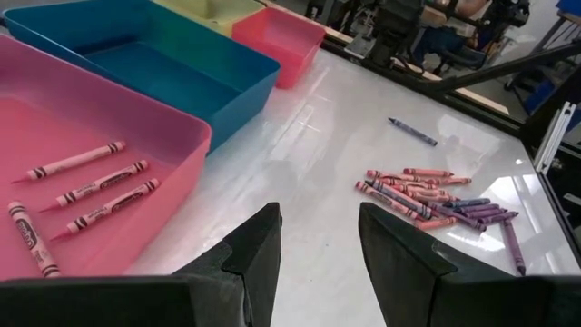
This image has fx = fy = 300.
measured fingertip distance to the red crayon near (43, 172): 10.4 inches
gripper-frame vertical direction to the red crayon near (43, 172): down
